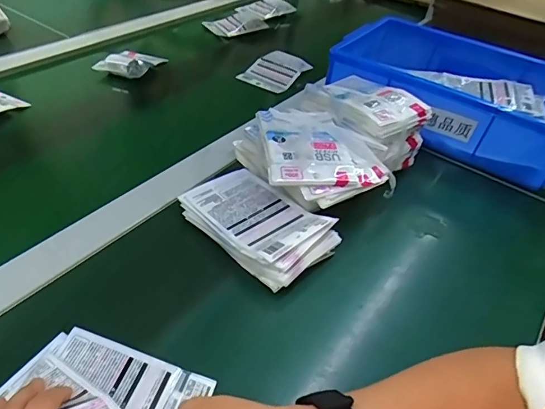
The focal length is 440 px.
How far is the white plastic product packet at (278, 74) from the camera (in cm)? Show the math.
Edges: (236, 78), (312, 66)
Physical size ≈ 14.9 cm
Size in pixels = √((312 − 236)² + (78 − 66)²) = 77 px
Distance from the camera = focal length × physical size / size in pixels = 440 × 14.9 / 77 = 85.1 cm
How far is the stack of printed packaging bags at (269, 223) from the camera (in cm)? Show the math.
Edges: (210, 180), (316, 263)
Physical size ≈ 15.7 cm
Size in pixels = √((316 − 210)² + (263 − 180)²) = 135 px
Distance from the camera = focal length × physical size / size in pixels = 440 × 15.7 / 135 = 51.2 cm
